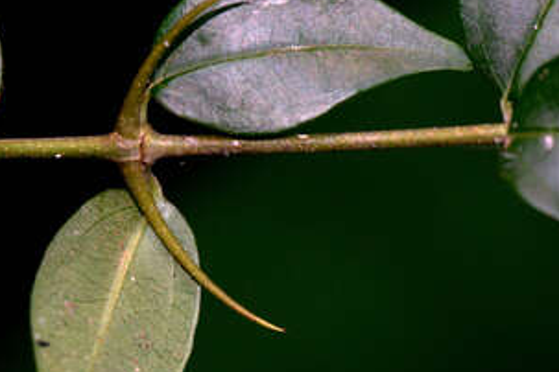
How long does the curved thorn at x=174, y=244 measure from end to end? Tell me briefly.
Roughly 3.1 cm.
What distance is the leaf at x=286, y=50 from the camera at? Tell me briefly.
It's about 18.5 cm away.
